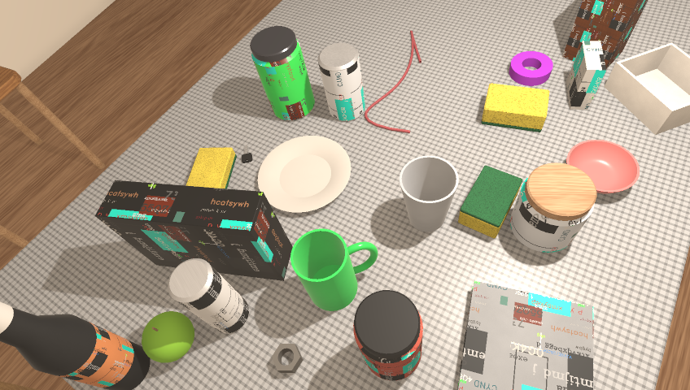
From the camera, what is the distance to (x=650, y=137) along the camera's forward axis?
649mm

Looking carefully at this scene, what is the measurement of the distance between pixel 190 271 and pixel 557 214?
16.92 inches

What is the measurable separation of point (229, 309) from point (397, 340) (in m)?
0.222

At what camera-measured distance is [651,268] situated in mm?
541

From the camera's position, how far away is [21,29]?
2.002 metres

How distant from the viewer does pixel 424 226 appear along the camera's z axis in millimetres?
595

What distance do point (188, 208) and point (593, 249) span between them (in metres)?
0.528

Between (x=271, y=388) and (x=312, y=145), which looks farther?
(x=312, y=145)

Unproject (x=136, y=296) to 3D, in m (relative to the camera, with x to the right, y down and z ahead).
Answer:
(-0.307, 0.150, 0.619)

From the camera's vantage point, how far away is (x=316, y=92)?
807 mm

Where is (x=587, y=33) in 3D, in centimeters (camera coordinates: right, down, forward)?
(40.7, -27.1, 70.6)

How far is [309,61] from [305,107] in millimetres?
156

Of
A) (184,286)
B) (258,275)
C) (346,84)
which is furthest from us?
(346,84)

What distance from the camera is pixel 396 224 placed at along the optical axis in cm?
62.6

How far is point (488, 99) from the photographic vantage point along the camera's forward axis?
68.6 cm

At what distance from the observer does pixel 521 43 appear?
2.634 ft

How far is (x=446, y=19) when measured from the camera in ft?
2.867

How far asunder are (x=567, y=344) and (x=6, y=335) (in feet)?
1.893

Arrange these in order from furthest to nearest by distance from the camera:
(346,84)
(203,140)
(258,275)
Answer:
(203,140), (346,84), (258,275)

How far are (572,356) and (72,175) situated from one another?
1.809m

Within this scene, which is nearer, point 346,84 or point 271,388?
point 271,388

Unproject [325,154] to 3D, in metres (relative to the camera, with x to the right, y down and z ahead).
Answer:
(-0.032, -0.068, 0.709)

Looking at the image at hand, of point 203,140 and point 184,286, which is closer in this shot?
point 184,286
